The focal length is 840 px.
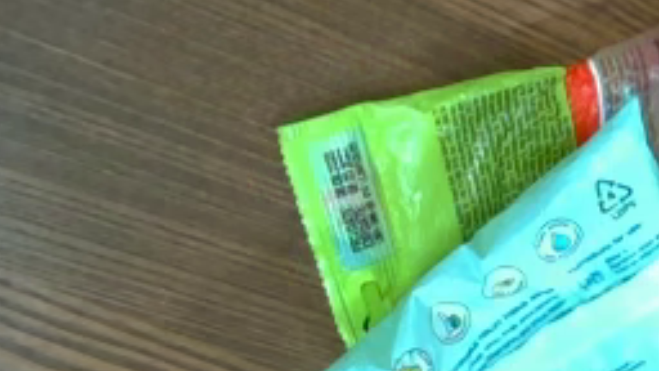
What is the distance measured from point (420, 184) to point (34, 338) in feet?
0.394

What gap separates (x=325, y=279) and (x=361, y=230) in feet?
0.060

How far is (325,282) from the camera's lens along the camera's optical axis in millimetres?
244

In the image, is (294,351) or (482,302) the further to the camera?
(294,351)

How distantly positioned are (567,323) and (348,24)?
0.102 meters

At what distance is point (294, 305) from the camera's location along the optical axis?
252mm

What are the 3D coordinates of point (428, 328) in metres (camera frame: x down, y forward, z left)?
(0.039, 0.224, -0.027)

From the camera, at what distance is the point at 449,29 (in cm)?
24.4

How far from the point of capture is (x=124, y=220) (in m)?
0.238

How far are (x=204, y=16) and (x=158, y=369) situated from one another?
0.104 m

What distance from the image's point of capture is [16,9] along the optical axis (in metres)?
0.223

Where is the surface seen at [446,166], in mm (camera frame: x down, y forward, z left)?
(-5, 237, -33)

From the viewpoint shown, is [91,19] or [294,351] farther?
[294,351]

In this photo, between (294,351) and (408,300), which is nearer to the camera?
(408,300)

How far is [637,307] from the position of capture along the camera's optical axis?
0.724ft

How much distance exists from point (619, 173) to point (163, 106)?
0.403 feet

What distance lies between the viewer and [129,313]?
24.4 cm

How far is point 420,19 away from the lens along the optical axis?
24.2cm

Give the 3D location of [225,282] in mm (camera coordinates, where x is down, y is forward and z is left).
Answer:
(29, 247, 31)

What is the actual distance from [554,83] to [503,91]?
1.5 centimetres

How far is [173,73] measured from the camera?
0.233 meters
